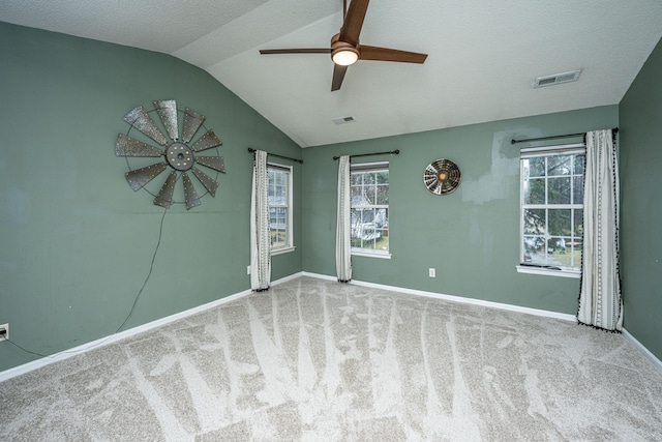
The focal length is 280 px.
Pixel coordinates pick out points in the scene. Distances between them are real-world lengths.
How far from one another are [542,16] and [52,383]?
4.66m

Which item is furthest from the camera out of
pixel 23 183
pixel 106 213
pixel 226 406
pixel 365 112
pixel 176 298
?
pixel 365 112

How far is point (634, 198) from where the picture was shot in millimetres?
2689

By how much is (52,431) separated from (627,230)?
16.0 feet

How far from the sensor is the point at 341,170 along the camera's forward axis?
4648mm

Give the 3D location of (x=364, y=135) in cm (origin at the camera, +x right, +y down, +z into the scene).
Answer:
(53, -135, 444)

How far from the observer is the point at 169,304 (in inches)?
126

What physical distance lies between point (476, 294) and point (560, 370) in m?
1.53

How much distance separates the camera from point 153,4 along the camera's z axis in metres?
2.21

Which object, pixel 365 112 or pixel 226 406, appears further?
pixel 365 112

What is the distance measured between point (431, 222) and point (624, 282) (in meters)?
2.03

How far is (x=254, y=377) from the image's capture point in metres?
2.16

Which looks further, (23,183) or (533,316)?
(533,316)

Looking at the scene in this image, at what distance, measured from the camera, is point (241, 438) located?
1592mm

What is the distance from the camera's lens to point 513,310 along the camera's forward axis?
3.51 m

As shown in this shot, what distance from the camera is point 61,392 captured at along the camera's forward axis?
199 centimetres

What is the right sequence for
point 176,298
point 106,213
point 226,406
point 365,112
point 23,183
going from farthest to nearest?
point 365,112, point 176,298, point 106,213, point 23,183, point 226,406

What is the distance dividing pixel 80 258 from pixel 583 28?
467 cm

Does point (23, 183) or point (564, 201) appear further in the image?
point (564, 201)

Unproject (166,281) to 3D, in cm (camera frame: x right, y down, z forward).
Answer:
(-185, 67, 317)

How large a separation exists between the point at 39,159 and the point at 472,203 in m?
4.49

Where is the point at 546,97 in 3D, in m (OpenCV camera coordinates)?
(2.36, -1.34, 3.09)

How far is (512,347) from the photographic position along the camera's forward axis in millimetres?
2611
